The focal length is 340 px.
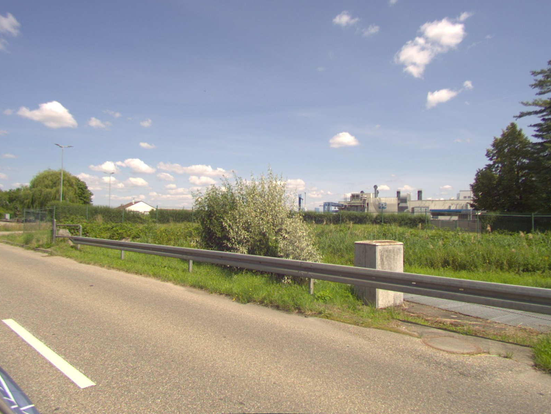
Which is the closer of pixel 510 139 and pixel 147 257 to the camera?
pixel 147 257

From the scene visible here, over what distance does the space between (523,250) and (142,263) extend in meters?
17.8

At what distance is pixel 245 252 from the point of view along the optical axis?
8344mm

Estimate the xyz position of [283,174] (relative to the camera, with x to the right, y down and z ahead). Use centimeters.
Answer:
(21, -90, 974)

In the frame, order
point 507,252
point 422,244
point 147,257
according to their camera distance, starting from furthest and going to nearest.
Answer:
point 422,244 > point 507,252 > point 147,257

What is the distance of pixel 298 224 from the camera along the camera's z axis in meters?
9.15

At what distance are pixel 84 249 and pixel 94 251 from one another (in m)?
0.73

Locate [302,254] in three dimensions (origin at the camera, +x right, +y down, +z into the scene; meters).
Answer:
(0.57, 1.00, 7.44)

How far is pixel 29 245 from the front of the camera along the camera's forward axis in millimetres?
16810

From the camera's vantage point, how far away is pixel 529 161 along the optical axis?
119 ft

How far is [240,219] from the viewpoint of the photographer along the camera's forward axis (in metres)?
9.12

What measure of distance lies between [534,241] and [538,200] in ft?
61.5

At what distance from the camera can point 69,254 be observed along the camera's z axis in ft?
43.7

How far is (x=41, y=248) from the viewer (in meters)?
15.8

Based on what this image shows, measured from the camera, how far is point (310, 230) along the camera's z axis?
782 cm

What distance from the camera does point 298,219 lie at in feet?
29.8

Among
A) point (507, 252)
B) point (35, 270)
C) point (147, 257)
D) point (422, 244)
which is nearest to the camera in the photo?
point (35, 270)

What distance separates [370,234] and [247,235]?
1669cm

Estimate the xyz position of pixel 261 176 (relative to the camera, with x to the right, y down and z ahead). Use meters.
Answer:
(-0.41, -0.83, 9.64)

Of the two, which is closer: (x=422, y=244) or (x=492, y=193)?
(x=422, y=244)

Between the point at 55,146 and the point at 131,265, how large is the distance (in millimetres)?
39075

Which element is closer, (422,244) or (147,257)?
(147,257)

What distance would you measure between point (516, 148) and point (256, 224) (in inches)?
1605
